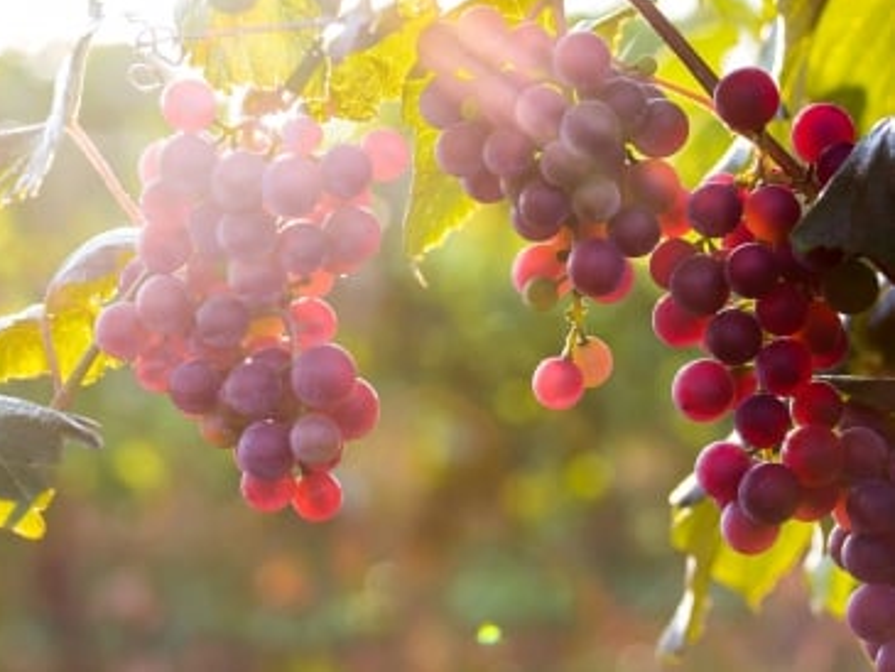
Query: Can you tell how far the green leaf at (427, 175) is from the camera? A rough figure will do. Answer in a sentence.
Result: Seen from the camera, the green leaf at (427, 175) lies at a depth of 86 cm.
Query: Using depth, how far is the green leaf at (427, 175) from the small grape bunch at (253, 290)? A rough figure will do. Answer in a sentence.
Result: From the green leaf at (427, 175) to the small grape bunch at (253, 290) it is 12 cm.
Query: Distance of the single grape at (746, 99) from the lens? A rough figure will do. Answer in a sentence.
Result: From the lens, the single grape at (746, 99) is about 77 cm away.
Query: How long is the small grape bunch at (253, 290) physically? A rough figure will do. Answer in a sentence.
Result: The object referred to as the small grape bunch at (253, 290) is roughly 11 cm long.
Query: I'm wondering whether the single grape at (746, 99) is less wide than 3.5 cm. True or false?
Result: True
Query: For my lab report, what is the width of the small grape bunch at (253, 290)? A rough figure will do. Answer in a sentence.
Result: From the image, the width of the small grape bunch at (253, 290) is estimated at 7 cm.
Query: At what distance from the camera does the grape at (768, 494) appear? A rough figure will do. Answer in a sentence.
Result: In this image, the depth of the grape at (768, 494) is roughly 77 cm.
